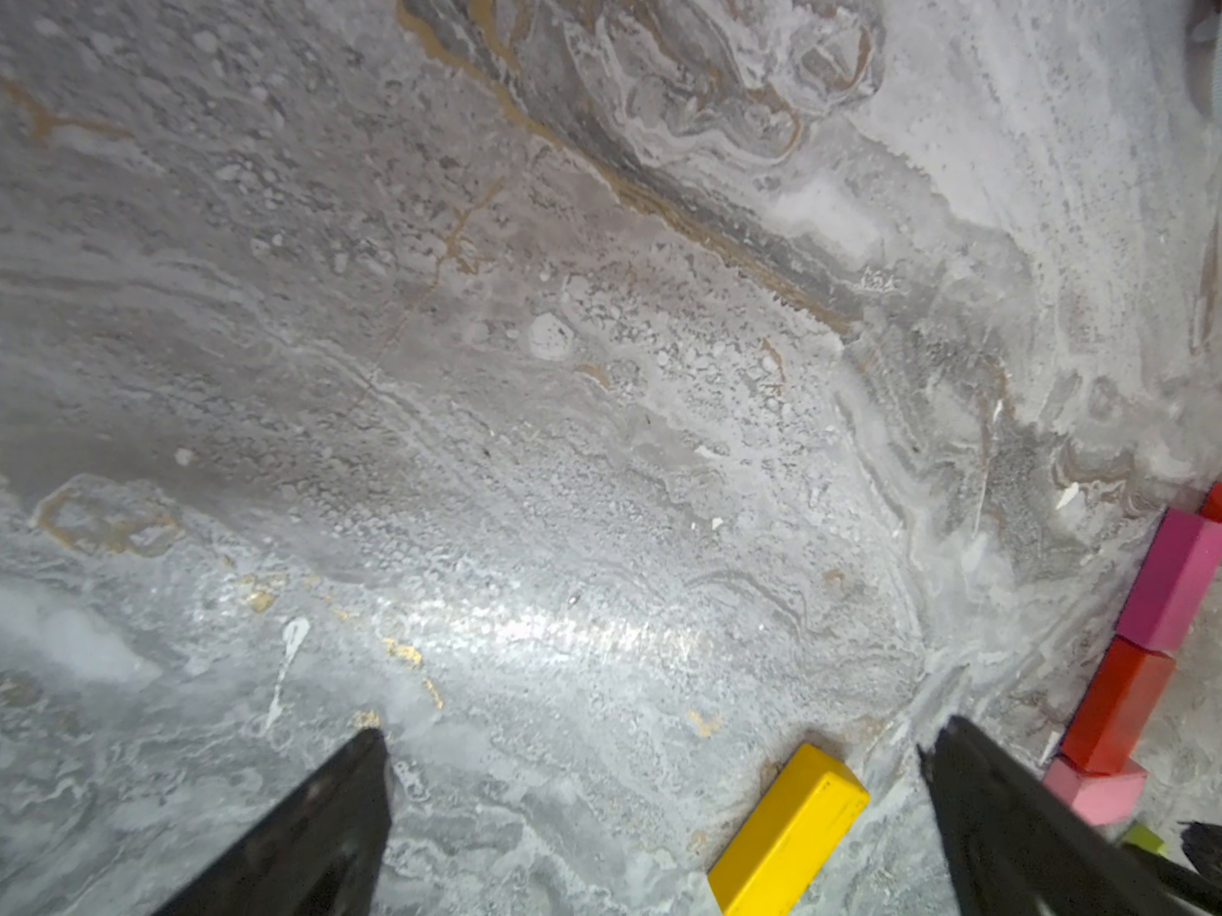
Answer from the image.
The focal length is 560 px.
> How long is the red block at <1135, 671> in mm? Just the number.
61
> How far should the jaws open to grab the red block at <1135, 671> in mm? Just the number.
31
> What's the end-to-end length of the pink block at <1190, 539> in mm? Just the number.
60
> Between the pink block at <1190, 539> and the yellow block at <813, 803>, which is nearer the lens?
yellow block
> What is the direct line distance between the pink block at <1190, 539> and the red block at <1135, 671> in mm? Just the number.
62
